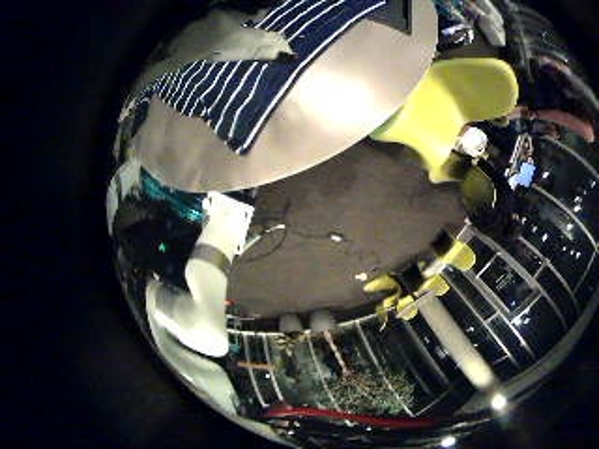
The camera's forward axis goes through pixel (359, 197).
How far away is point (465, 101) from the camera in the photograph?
58.2cm

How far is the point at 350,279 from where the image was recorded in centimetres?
194.8

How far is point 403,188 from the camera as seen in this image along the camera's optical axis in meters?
1.441

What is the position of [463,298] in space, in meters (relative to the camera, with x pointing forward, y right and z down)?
(2.283, 2.387, 2.312)

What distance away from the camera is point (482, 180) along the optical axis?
0.868 meters

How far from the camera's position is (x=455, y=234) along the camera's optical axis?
108.74 inches

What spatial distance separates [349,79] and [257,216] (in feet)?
3.921

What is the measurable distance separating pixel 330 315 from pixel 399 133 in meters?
3.015

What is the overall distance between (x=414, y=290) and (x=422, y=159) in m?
2.690

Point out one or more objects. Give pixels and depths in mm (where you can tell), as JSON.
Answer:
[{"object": "floor", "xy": [337, 225], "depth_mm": 1352}, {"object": "table", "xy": [356, 92], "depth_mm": 225}, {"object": "clothing", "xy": [262, 75]}]

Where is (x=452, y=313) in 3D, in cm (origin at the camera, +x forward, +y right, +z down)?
(305.2, 291.5, 363.7)

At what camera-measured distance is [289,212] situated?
43.11 inches

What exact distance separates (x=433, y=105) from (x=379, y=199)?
37.46 inches

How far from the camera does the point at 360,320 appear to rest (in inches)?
104.64

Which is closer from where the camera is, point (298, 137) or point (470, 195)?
point (298, 137)

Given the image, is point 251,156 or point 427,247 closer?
point 251,156

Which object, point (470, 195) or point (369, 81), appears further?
point (470, 195)

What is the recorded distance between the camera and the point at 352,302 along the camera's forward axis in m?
2.434
